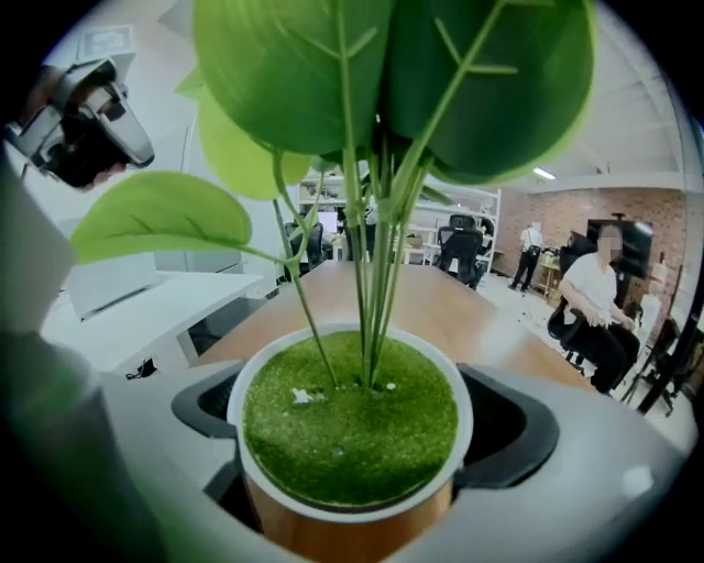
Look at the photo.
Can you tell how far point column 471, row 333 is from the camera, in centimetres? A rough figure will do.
~26 centimetres

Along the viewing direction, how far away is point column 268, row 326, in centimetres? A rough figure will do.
~27 centimetres

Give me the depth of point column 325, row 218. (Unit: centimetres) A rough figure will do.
~256 centimetres

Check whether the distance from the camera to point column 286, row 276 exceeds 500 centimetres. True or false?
false

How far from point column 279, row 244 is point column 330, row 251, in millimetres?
~793 millimetres

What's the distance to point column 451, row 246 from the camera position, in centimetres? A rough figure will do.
~174 centimetres

